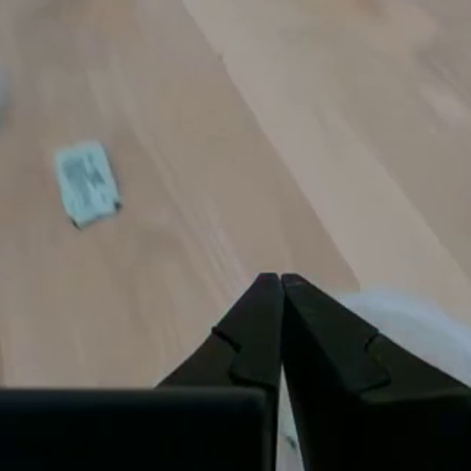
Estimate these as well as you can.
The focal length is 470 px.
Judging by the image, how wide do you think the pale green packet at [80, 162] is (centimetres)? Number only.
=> 3.3
